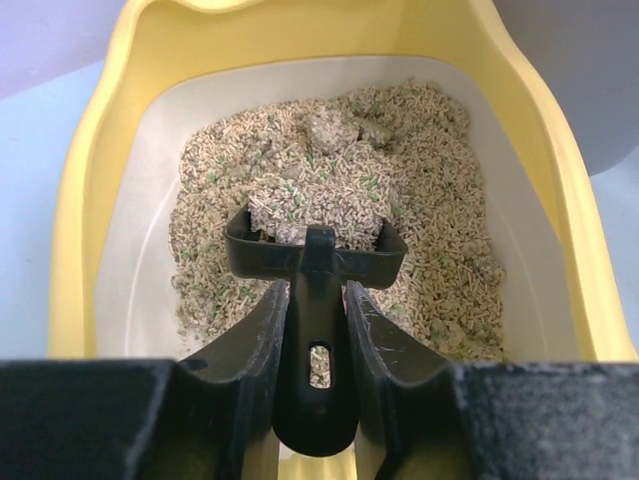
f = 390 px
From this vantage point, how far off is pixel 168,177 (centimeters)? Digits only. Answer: 32.4
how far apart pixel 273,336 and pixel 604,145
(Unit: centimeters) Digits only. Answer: 33.0
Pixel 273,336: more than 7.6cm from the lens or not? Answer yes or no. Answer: Yes
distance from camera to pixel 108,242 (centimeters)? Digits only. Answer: 22.7
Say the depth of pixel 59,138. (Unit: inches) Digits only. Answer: 15.9
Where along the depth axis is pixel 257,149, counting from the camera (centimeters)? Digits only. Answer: 31.5
